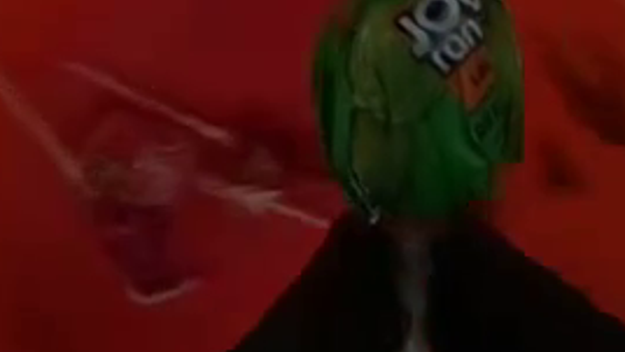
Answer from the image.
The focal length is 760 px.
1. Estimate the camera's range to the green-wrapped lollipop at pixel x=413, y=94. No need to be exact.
9 cm
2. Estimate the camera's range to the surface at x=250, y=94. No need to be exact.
23 cm
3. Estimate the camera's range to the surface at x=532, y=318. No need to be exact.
7 cm
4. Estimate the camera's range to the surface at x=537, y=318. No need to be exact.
7 cm
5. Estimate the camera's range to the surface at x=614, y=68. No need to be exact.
14 cm
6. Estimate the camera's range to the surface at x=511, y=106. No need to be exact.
9 cm
